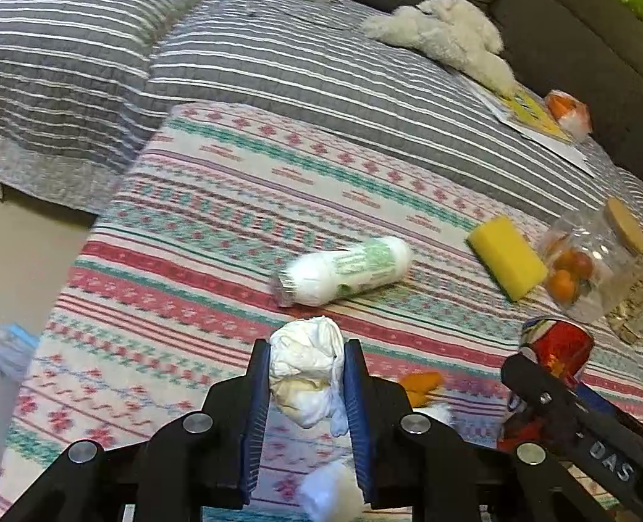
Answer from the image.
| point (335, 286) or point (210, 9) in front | point (335, 286) |
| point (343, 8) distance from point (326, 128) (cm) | 40.5 |
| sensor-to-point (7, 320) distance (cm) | 44.4 |
